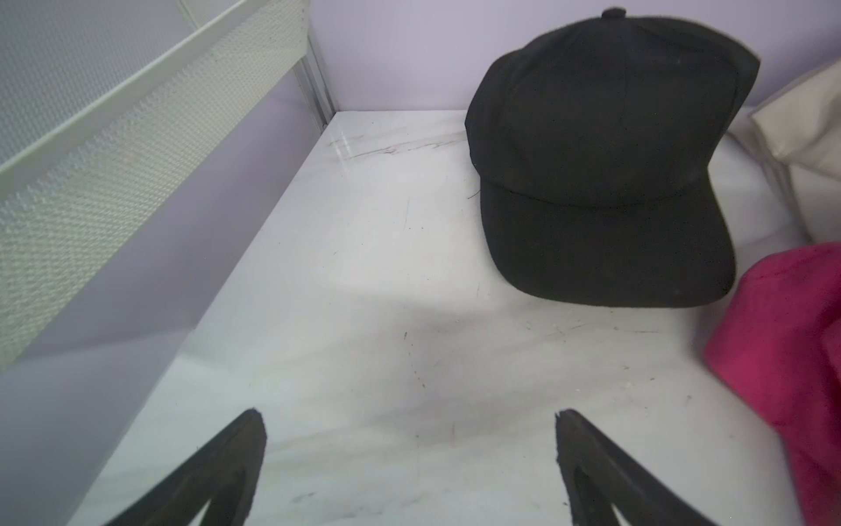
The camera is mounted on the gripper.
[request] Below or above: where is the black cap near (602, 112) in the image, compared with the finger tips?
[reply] Above.
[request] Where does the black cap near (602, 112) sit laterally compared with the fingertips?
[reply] 12.9 cm right.
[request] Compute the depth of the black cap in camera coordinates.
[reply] 20.0 cm.
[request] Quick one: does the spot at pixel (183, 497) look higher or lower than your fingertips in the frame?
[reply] Lower.
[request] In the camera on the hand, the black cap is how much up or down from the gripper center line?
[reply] 8.1 cm up.
